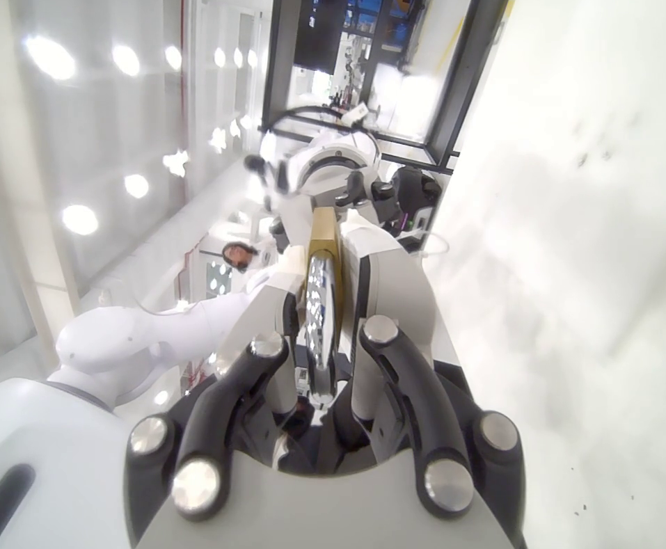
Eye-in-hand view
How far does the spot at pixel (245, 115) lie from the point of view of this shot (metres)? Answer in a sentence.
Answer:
The spot at pixel (245, 115) lies at roughly 5.672 m from the camera.
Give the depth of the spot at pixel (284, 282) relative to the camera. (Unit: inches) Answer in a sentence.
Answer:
The range from the camera to the spot at pixel (284, 282) is 4.2 in.
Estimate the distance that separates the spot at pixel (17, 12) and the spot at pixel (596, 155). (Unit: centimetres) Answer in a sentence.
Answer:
The distance separating the spot at pixel (17, 12) and the spot at pixel (596, 155) is roughly 400.2 cm.
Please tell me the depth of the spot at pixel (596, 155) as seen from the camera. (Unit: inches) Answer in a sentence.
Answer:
The distance between the lens and the spot at pixel (596, 155) is 9.5 in.
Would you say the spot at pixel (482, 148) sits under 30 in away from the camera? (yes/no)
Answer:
Yes
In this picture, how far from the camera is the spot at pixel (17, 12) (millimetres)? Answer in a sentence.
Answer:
In camera coordinates, the spot at pixel (17, 12) has a depth of 2345 mm.
